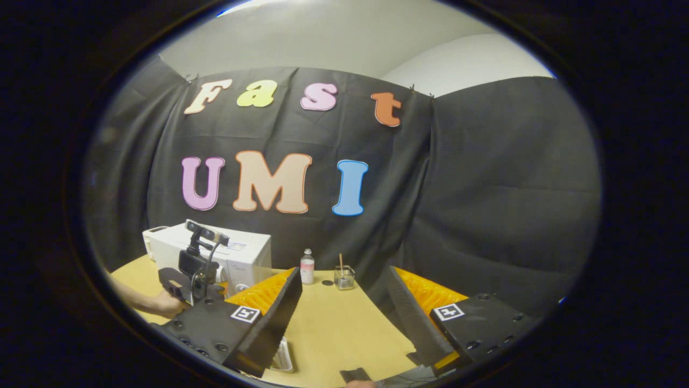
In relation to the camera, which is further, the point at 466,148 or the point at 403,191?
the point at 403,191

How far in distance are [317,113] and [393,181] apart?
57.7 cm

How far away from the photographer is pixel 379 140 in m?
0.880

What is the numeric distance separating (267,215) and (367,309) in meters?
0.649

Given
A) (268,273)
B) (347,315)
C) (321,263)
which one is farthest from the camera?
(321,263)

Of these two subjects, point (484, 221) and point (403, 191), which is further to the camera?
point (403, 191)

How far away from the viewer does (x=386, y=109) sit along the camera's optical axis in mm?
864

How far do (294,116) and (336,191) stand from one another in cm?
49.1

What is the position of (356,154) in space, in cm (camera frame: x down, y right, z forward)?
(-25.4, 5.7, 85.7)

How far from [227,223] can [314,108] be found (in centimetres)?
80.5

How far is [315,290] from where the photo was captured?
655 mm

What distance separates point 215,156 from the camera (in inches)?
26.17

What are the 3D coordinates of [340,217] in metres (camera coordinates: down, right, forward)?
(0.112, -0.025, 0.875)

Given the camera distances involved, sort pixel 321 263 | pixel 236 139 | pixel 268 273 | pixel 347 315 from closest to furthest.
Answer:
1. pixel 347 315
2. pixel 268 273
3. pixel 236 139
4. pixel 321 263

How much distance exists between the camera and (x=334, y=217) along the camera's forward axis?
0.864m

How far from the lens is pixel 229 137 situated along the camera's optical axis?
676mm

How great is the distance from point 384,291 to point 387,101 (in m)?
1.354

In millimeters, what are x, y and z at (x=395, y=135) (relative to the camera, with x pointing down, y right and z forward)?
(-406, 289, 899)

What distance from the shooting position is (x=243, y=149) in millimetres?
705

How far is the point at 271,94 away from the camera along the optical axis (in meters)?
0.713

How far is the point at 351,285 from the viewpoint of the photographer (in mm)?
700

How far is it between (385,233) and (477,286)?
61.9 cm

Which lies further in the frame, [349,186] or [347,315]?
[349,186]
